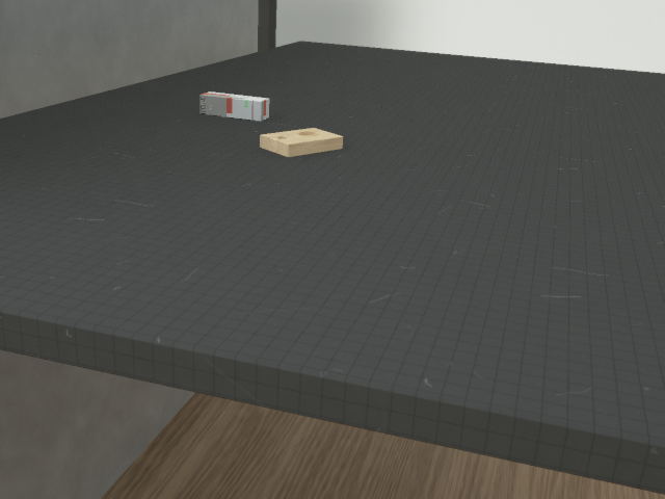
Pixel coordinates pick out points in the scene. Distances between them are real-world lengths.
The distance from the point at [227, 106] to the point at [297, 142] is 8.5 inches.
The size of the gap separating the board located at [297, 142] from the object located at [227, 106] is 4.5 inches.
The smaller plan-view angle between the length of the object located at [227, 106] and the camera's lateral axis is 18°.
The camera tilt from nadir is 69°.
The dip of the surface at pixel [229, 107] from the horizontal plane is 90°.
